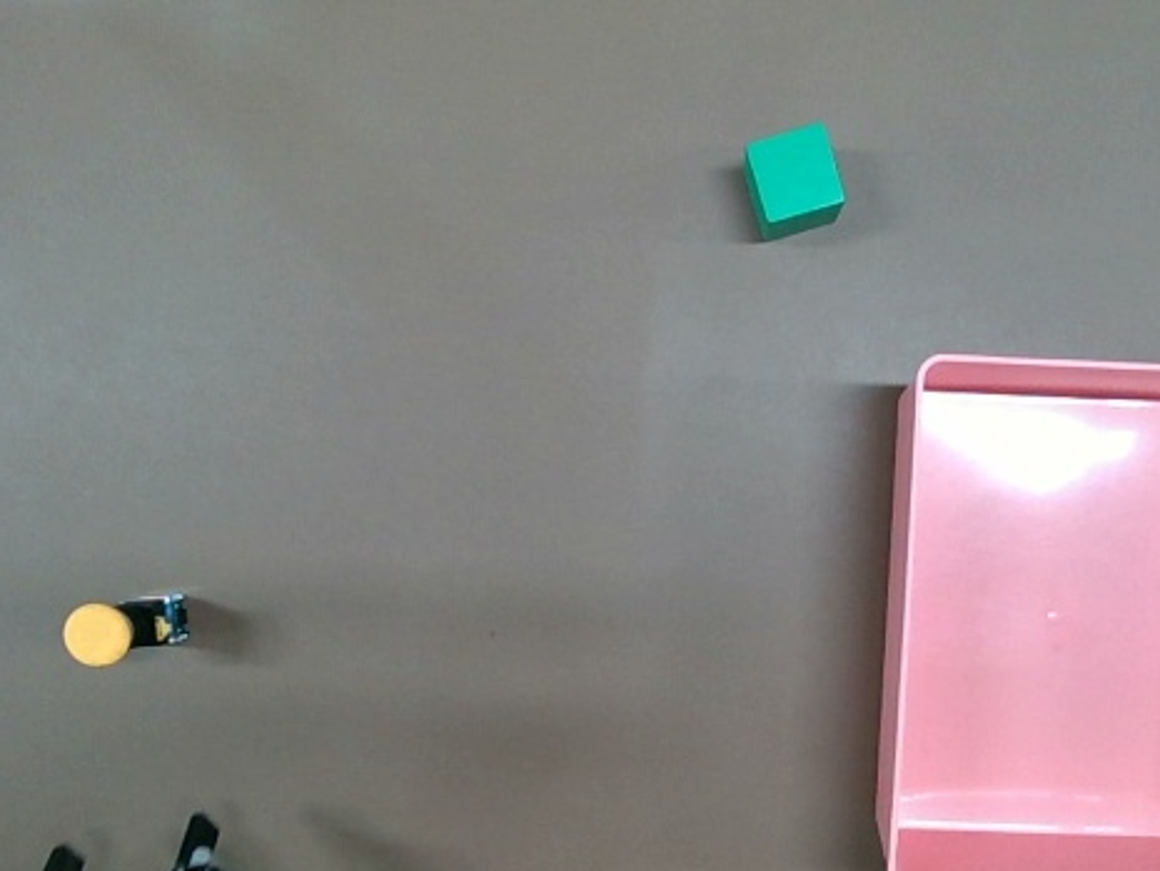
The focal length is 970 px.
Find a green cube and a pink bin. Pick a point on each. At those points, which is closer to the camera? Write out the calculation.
Green cube: pixel (794, 178), depth ≈ 57.3 cm
Pink bin: pixel (1111, 527), depth ≈ 64.3 cm
Compare the depths: 57.3 < 64.3
Answer: green cube
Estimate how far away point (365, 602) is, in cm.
64.9
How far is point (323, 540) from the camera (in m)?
0.644
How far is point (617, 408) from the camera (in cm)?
63.6
